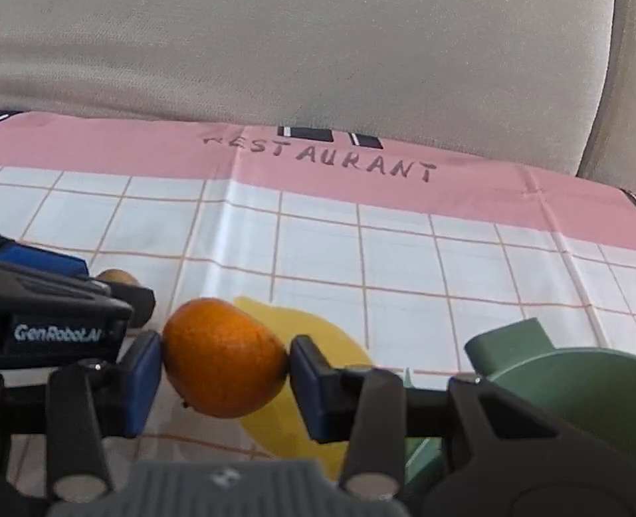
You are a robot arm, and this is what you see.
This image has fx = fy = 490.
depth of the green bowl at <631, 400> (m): 0.172
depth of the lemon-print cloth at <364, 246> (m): 0.297
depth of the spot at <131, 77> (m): 0.381
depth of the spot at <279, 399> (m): 0.217
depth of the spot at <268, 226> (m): 0.292
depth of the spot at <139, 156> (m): 0.325
